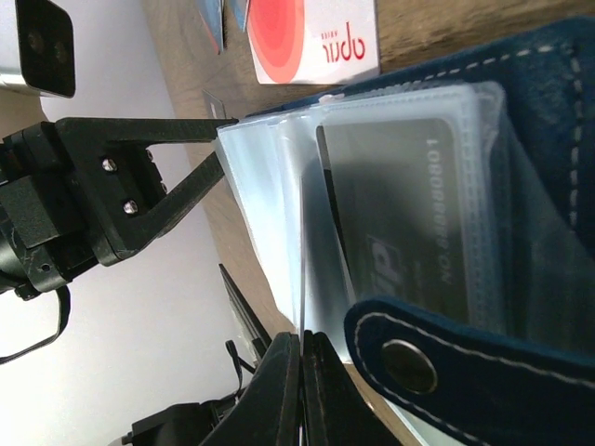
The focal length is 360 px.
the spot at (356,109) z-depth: 7.9 cm
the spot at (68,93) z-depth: 18.5 cm
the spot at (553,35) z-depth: 4.5 cm
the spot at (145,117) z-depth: 52.1 cm
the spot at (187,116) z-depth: 38.5 cm
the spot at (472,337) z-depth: 4.7 cm
